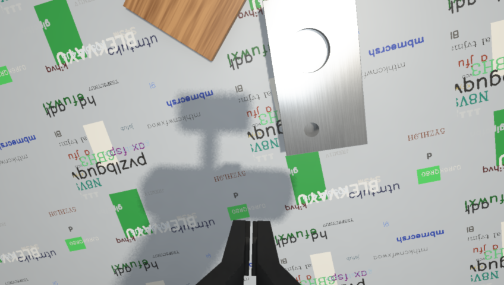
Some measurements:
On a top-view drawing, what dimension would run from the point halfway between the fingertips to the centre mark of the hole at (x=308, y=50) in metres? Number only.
0.094
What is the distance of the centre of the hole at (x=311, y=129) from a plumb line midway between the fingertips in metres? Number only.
0.048
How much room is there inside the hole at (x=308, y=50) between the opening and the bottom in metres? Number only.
0.012
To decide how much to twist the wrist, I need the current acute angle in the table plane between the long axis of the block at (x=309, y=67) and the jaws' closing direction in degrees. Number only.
79
